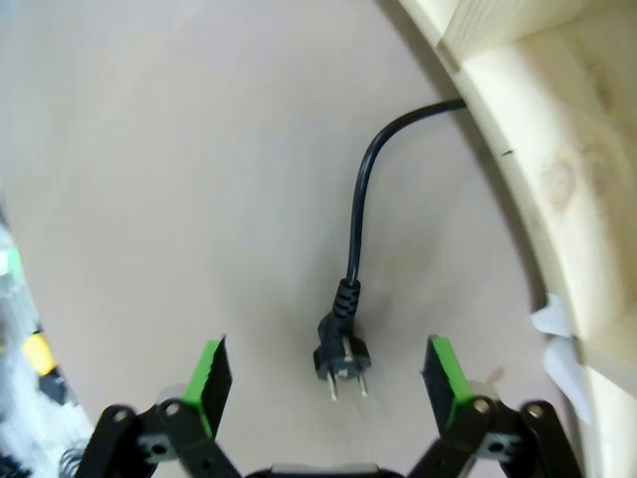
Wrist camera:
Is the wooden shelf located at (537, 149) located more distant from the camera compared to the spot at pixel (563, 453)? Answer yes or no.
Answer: Yes.
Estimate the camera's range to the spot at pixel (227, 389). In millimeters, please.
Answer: 129 millimeters.
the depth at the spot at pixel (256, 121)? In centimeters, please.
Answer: 24.0 centimeters.
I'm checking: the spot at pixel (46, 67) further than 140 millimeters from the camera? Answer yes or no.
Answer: Yes.
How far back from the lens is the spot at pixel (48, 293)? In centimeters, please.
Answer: 26.8 centimeters.
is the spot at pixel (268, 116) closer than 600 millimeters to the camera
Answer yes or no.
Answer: Yes.
